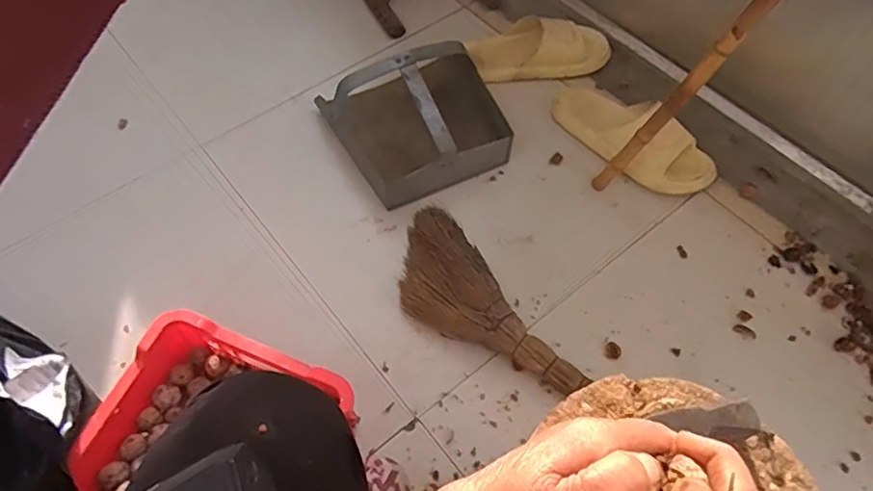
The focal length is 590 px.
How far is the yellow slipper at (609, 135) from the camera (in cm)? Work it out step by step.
Edges: (568, 87), (707, 187)
Physical size parallel to the image plane ≈ 28.8 cm
Apparent size = √((707 − 568)² + (187 − 87)²) = 171 px
Depth = focal length × physical size / apparent size = 590 × 28.8 / 171 = 99.4 cm
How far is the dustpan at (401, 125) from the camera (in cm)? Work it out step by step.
Edges: (350, 157), (487, 88)
Physical size parallel to the image plane ≈ 25.2 cm
Apparent size = √((487 − 350)² + (157 − 88)²) = 153 px
Depth = focal length × physical size / apparent size = 590 × 25.2 / 153 = 97.2 cm
